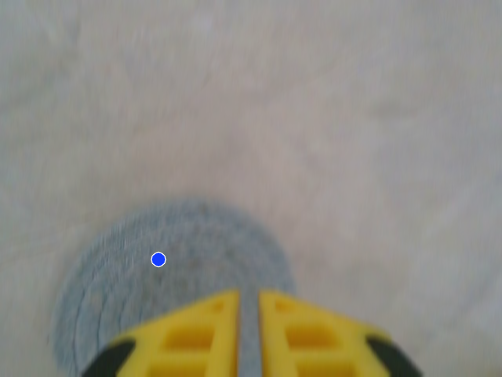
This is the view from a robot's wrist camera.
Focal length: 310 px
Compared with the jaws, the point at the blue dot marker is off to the left.
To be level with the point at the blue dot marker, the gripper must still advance 3.8 cm.
